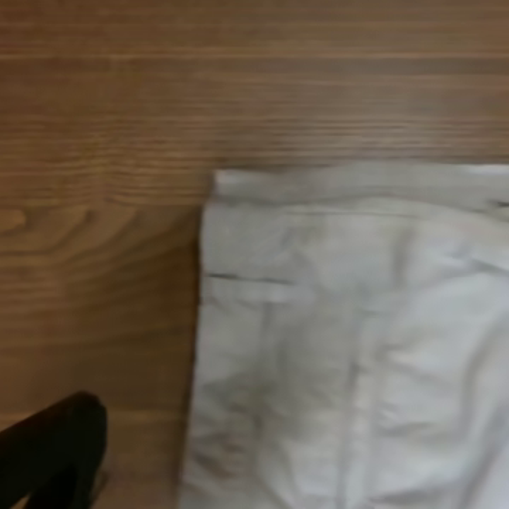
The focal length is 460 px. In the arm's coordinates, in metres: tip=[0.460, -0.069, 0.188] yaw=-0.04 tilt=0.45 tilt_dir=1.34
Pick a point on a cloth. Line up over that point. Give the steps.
Cloth: pixel (434, 296)
Going straight down, the gripper lands at: (289, 303)
Error right in the picture ≈ 0.089 m
Error up in the picture ≈ 0.007 m
Picture right, in the arm's axes = (cos(yaw), sin(yaw)) = (cos(-0.04), sin(-0.04)) = (0.999, -0.040)
Picture up, in the arm's axes = (-sin(yaw), cos(yaw)) = (0.040, 0.999)
Move = error right × picture right + error up × picture up = 0.089 × (0.999, -0.040) + 0.007 × (0.040, 0.999) = (0.089, 0.003) m
Goal = tip + move = (0.460, -0.069) + (0.089, 0.003) = (0.549, -0.066) m
Length of the move = √(0.089² + 0.003²) = 0.089 m
Lined up before moving (within 0.02 m)? 0.089 ≥ 0.02, so no
